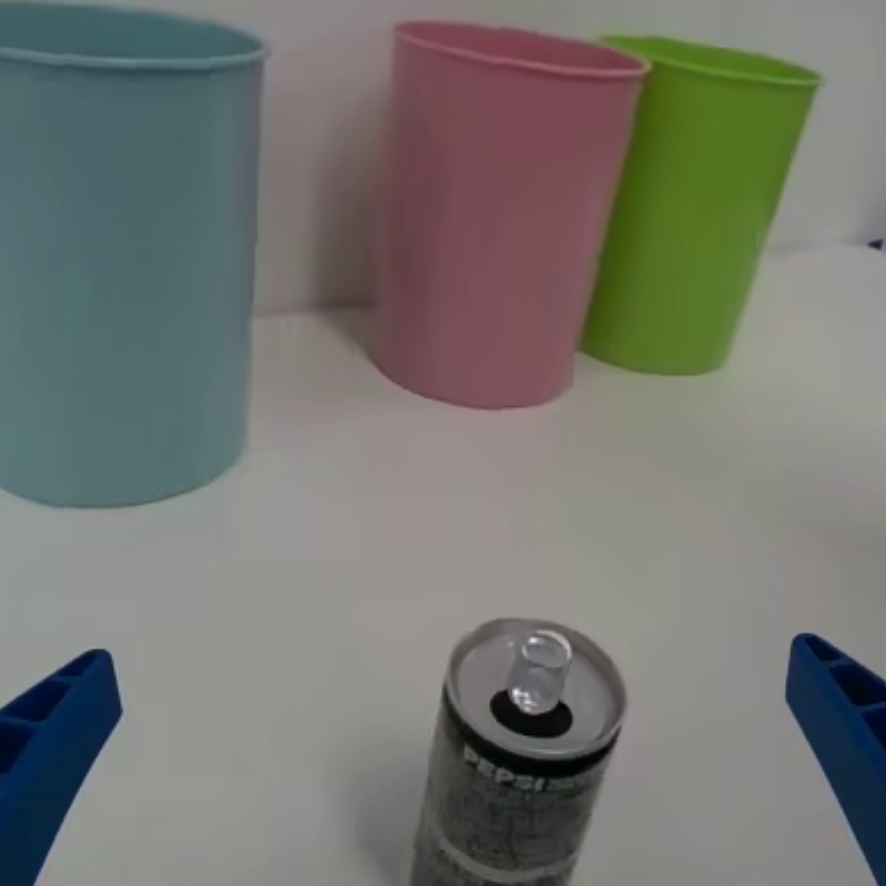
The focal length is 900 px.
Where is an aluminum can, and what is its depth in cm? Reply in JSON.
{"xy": [515, 786], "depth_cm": 24.1}
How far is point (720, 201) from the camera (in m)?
0.617
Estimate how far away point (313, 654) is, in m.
0.390
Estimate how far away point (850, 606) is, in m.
0.463
